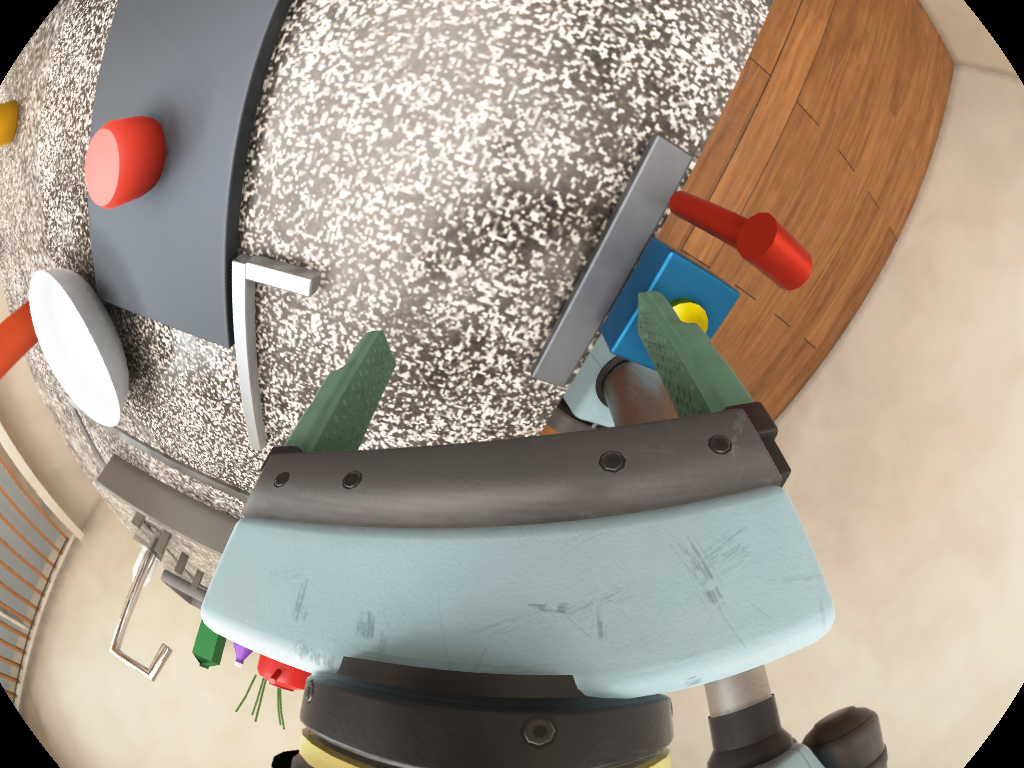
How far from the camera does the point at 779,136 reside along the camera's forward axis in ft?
2.502

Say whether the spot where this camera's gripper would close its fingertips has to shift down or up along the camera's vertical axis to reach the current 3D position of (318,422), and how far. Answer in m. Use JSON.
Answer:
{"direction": "down", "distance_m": 0.036}

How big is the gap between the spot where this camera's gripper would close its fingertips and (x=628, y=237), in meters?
0.083

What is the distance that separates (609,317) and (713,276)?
59 mm

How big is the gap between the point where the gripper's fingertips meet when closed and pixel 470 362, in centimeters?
8.2

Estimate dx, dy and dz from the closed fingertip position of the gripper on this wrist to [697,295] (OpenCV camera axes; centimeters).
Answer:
(9.1, -1.9, 0.2)

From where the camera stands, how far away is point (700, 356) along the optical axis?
0.097 m

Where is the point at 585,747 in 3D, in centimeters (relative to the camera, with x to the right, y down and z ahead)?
(0.8, 3.9, 2.3)

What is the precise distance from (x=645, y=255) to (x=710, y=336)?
0.054 m

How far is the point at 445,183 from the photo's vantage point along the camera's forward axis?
16.1 centimetres

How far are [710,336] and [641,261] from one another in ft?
0.176

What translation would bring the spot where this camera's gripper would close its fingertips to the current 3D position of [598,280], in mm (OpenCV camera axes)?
(48, -32, 33)

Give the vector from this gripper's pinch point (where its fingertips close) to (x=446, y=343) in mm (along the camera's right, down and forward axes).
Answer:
(-40, -2, 68)

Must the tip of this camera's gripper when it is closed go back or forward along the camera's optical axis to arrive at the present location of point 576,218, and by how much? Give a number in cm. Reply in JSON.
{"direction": "forward", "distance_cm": 2.3}

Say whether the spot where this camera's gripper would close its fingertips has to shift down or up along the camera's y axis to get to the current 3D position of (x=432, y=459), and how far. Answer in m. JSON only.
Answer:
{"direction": "down", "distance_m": 0.038}

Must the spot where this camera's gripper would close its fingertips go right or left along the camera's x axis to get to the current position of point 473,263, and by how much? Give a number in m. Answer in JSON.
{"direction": "left", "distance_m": 0.020}

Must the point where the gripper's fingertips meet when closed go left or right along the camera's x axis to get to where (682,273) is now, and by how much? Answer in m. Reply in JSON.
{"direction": "right", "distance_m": 0.080}

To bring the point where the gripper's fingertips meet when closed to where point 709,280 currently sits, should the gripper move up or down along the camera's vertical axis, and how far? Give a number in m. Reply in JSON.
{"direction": "up", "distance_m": 0.026}

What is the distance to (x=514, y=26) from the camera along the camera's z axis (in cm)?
11.0

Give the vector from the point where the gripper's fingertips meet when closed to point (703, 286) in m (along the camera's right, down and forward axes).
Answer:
(0.093, -0.023, -0.001)
